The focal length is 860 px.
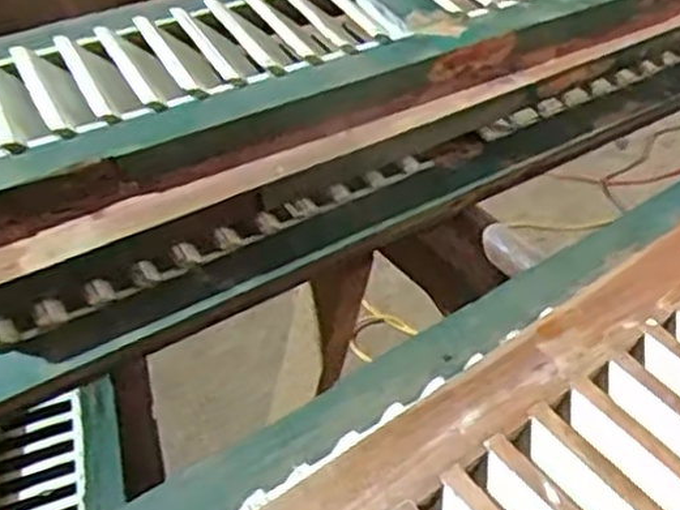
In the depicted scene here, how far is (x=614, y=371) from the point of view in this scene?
0.62 m

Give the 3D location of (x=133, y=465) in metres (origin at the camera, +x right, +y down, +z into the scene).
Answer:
(-0.320, 0.339, 1.494)

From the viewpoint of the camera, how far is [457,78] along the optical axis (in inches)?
35.97

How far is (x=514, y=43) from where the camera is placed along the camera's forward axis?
0.93 metres

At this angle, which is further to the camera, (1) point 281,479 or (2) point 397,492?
(1) point 281,479

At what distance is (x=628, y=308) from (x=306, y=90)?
39.1 centimetres

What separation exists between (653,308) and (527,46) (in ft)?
1.30

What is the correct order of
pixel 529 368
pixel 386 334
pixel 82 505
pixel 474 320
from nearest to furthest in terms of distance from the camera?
pixel 529 368 < pixel 474 320 < pixel 82 505 < pixel 386 334

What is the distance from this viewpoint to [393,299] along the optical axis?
169.6 cm

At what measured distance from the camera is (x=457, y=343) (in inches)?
28.21

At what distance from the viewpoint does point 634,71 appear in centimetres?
99.0

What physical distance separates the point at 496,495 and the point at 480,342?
16.8 cm

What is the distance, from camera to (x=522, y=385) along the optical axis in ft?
2.02

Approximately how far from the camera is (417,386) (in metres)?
0.69

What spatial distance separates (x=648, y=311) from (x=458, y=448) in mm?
195

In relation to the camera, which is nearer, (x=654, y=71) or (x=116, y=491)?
(x=654, y=71)

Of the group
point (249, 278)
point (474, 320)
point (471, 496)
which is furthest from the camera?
point (249, 278)

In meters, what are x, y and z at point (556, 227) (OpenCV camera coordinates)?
(0.495, -0.063, 1.909)

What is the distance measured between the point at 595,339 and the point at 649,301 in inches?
2.52

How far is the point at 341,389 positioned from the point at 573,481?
0.20m

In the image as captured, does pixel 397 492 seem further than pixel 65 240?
No

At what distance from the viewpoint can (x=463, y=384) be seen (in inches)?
24.34

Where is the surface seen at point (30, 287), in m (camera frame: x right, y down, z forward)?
(-0.245, 0.026, 0.772)
